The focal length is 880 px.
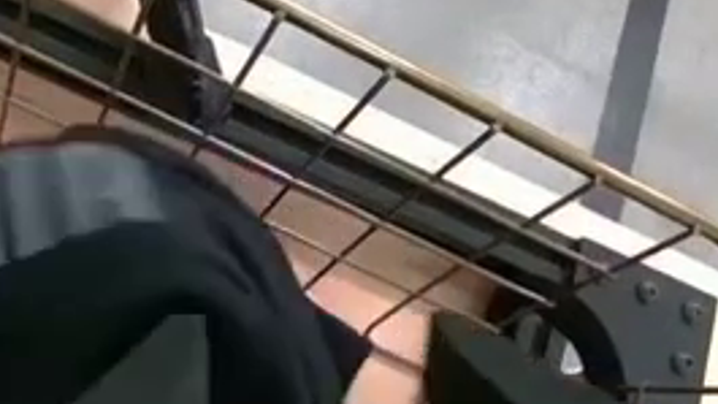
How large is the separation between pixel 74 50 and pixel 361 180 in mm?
106

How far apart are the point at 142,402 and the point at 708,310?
258 millimetres

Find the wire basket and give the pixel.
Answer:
(554,180)

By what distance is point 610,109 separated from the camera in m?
1.193

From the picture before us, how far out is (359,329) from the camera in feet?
0.993

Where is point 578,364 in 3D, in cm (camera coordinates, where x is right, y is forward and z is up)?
(6.9, 29.4, -5.2)

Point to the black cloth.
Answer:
(14, 345)

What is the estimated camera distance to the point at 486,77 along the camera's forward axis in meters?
1.131

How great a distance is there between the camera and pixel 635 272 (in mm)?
297

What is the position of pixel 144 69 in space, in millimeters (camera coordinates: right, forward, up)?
(-69, 276, 43)

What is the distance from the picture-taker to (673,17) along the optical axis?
4.191ft

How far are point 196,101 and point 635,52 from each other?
3.491 ft

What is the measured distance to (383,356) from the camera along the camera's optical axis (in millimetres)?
307

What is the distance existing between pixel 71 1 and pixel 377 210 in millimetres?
129

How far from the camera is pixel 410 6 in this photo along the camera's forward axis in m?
1.117

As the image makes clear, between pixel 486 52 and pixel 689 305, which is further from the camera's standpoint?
pixel 486 52

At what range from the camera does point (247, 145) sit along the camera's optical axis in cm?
28.7
